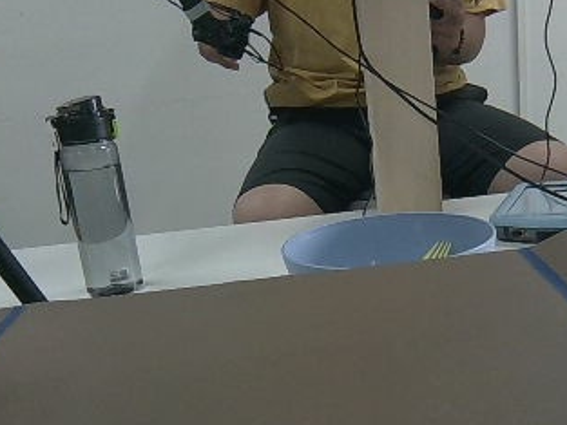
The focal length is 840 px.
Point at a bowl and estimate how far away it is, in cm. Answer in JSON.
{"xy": [383, 239], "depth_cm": 85.0}
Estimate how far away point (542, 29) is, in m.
2.441
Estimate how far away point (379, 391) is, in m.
0.451
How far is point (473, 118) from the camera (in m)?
1.552
